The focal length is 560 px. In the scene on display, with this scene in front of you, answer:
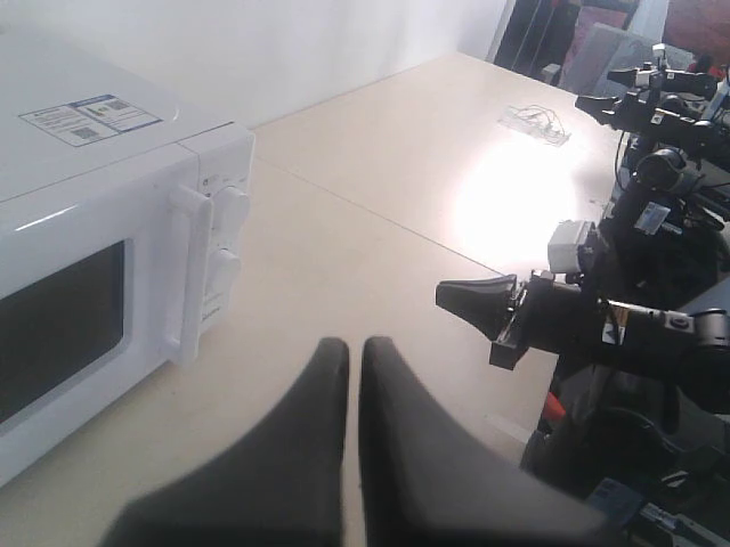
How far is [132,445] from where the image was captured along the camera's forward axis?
52.6 cm

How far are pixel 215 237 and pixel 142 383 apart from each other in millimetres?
189

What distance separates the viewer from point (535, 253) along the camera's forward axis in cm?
96.8

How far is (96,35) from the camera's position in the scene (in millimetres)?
732

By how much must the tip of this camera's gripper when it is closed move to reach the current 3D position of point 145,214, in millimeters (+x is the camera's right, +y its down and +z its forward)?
(-165, -57, 304)

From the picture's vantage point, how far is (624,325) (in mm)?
464

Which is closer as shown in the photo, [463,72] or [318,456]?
[318,456]

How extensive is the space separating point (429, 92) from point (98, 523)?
4.349ft

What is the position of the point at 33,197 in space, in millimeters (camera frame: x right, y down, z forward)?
(-216, -33, 372)

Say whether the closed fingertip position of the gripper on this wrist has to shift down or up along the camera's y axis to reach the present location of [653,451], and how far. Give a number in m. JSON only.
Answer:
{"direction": "down", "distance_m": 0.138}

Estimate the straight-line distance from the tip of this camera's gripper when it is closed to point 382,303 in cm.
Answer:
65.1

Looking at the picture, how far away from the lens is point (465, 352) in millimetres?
728

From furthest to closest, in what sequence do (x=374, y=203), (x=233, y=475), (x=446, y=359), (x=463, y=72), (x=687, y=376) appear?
(x=463, y=72) → (x=374, y=203) → (x=446, y=359) → (x=687, y=376) → (x=233, y=475)

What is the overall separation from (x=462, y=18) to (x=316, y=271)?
4.417 ft

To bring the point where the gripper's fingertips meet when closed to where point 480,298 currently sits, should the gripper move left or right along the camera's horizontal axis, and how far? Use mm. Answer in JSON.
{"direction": "right", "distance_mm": 104}

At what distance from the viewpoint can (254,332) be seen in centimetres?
67.3

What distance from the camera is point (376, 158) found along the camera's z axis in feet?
3.738

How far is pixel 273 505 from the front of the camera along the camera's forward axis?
0.183 ft

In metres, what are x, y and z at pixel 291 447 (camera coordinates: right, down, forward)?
(-0.009, 0.026, 0.072)

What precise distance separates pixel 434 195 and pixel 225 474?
1.011 metres

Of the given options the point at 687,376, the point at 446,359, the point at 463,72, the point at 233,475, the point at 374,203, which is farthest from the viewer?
the point at 463,72

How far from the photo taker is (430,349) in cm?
71.6

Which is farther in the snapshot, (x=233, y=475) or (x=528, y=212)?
(x=528, y=212)

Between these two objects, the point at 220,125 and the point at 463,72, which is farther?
the point at 463,72

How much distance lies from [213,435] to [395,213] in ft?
1.728

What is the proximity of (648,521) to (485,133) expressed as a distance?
100.3cm

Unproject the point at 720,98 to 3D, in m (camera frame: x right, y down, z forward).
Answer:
(0.728, -0.305, 1.156)
